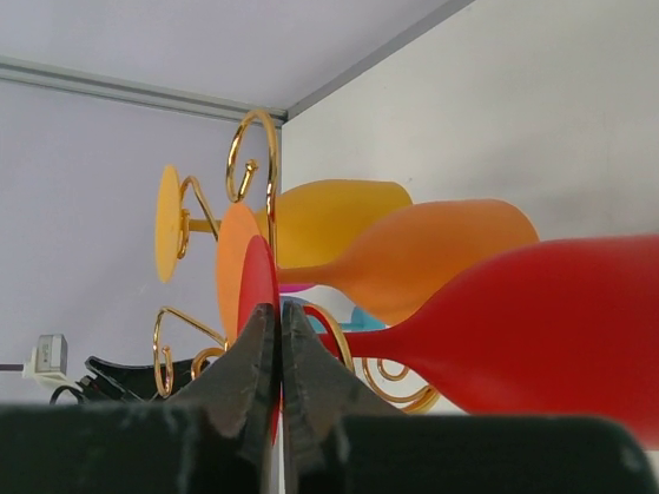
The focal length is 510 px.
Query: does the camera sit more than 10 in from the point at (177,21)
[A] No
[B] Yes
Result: [B]
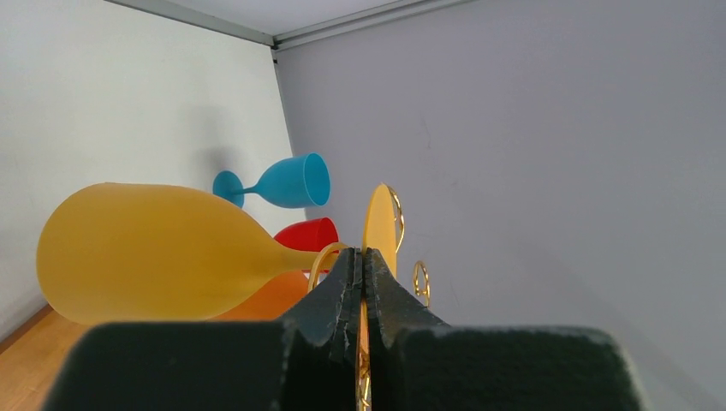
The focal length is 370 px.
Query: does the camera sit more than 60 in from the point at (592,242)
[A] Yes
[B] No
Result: [B]
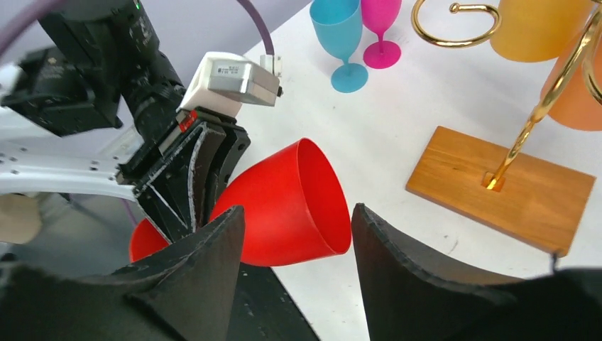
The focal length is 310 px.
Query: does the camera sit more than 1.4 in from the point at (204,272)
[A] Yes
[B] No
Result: [A]
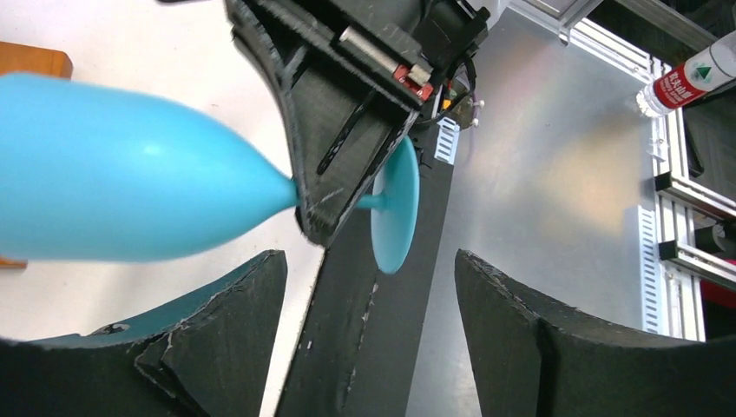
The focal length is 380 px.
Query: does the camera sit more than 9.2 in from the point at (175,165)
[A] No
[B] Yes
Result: [A]
